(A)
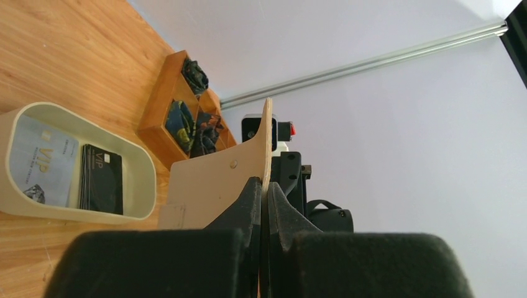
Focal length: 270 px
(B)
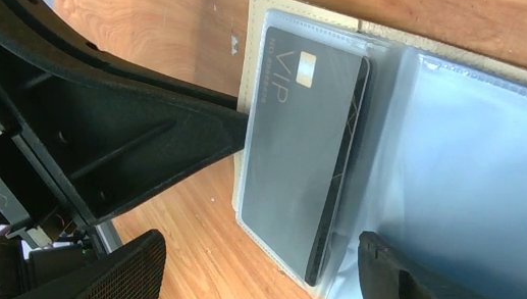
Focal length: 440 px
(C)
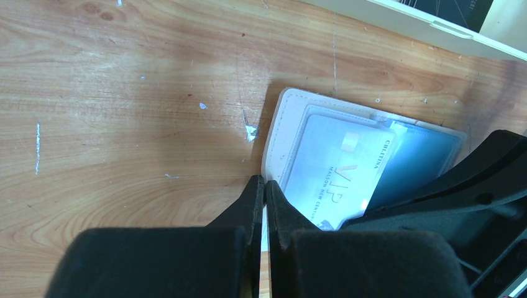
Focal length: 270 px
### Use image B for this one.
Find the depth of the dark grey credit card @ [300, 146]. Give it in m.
approx. 0.158 meters

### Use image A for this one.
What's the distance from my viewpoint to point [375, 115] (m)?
approx. 0.881 meters

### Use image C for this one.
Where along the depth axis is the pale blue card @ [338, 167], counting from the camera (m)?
approx. 0.156 meters

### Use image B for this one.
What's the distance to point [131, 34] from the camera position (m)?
approx. 0.348 meters

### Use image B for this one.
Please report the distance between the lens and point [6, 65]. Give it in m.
approx. 0.171 meters

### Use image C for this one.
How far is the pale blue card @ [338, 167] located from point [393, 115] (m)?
approx. 0.051 meters

